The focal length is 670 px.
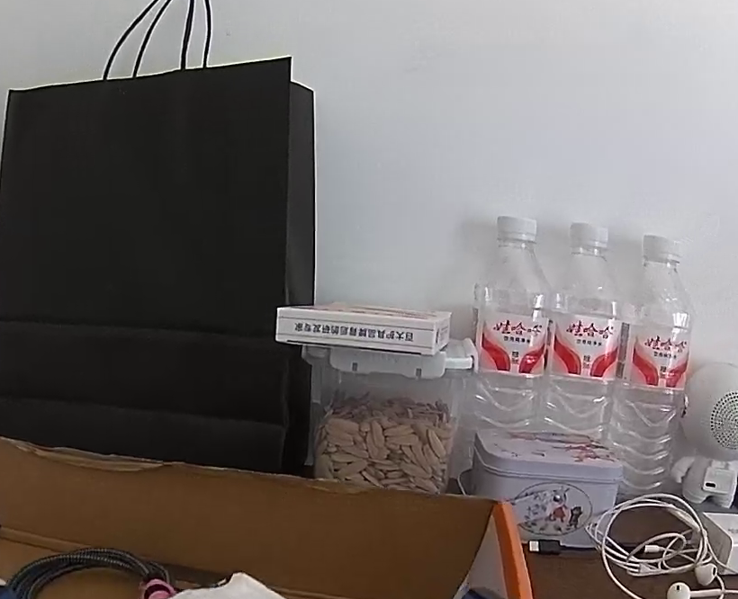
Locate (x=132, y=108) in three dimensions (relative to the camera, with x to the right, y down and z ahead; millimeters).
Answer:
(-172, -152, 477)

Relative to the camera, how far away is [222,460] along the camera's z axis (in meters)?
0.472

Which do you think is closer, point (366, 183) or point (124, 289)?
point (124, 289)

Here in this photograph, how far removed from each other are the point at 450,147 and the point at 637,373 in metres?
0.237

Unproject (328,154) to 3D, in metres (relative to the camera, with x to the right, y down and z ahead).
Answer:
(-0.032, -0.125, 0.567)

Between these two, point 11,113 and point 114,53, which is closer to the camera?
point 11,113

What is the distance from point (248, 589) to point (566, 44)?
508mm

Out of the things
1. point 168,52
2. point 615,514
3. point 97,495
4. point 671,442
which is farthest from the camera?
point 168,52

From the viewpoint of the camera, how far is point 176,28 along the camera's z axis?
56.1 cm

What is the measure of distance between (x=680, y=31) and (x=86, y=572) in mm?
639

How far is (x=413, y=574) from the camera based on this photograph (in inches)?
12.95

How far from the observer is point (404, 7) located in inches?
21.82

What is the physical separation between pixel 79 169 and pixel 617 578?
0.483 metres

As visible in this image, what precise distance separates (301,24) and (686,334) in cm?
41.0

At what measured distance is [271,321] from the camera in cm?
46.0

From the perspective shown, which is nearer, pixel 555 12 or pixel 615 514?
pixel 615 514

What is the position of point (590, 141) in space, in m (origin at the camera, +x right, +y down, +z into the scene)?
(0.193, -0.141, 0.548)

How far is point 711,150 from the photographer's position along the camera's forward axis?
539 mm

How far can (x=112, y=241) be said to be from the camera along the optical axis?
47.7 cm

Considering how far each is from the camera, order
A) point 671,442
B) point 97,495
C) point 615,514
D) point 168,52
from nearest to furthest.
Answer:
point 97,495, point 615,514, point 671,442, point 168,52

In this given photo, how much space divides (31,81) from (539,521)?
23.55 inches

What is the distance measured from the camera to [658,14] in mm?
536

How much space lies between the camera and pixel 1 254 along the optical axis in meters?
0.486
